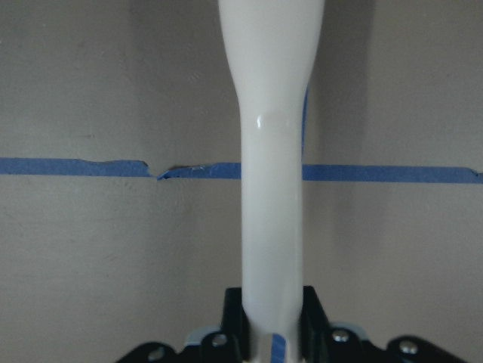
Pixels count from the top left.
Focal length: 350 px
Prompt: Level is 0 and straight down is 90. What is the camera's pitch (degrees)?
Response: 70 deg.

